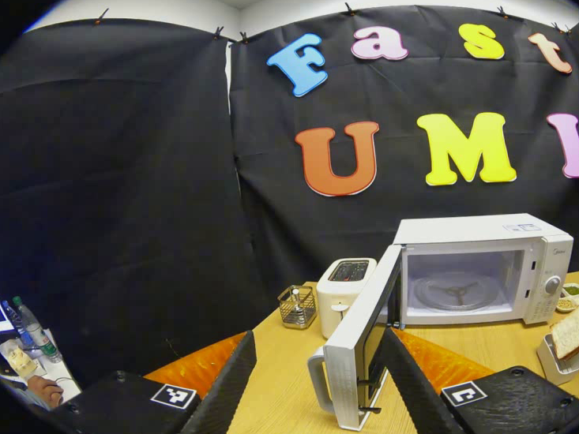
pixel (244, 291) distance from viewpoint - 94.8 centimeters
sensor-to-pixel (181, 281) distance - 78.9 centimeters
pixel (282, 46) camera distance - 85.9 centimeters
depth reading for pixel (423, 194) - 76.4 centimeters
